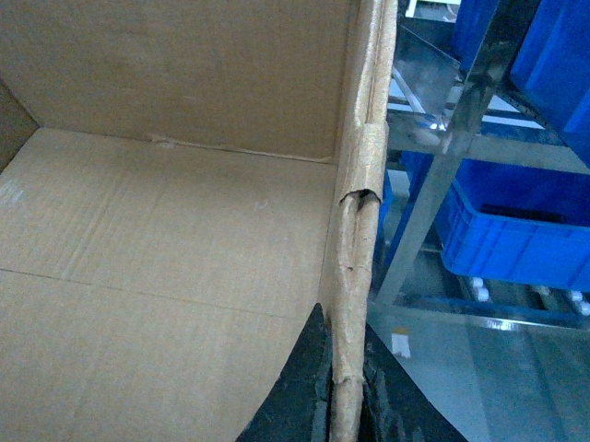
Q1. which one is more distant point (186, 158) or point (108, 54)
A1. Point (186, 158)

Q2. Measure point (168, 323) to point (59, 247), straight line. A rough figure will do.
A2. About 0.11m

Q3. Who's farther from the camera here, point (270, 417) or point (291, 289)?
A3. Point (291, 289)

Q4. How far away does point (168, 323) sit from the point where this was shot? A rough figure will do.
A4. About 0.25m

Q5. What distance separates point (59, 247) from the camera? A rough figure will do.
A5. About 0.28m

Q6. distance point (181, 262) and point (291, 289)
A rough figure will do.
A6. About 0.09m

